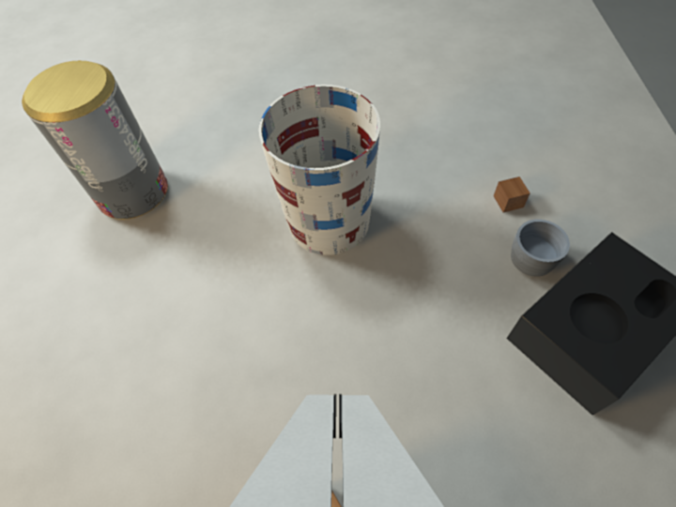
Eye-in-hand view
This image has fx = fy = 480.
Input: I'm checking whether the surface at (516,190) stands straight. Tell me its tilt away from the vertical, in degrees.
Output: Roughly 90°.
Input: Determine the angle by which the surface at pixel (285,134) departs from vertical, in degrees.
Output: Roughly 3°.
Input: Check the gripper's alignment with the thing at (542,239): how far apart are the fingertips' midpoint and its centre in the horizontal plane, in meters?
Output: Roughly 0.228 m.
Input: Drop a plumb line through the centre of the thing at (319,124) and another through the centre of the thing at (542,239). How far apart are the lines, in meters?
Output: Roughly 0.173 m.
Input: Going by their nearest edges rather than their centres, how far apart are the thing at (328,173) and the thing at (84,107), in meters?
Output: Roughly 0.113 m.
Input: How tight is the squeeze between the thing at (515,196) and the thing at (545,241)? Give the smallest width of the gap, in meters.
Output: Roughly 0.030 m.
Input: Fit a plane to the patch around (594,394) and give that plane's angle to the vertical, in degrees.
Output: Roughly 0°.
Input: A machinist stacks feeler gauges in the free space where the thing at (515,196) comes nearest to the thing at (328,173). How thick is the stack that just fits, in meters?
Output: Roughly 0.112 m.
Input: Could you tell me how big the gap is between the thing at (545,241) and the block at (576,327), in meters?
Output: Roughly 0.011 m.
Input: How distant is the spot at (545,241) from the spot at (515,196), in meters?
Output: Roughly 0.045 m.
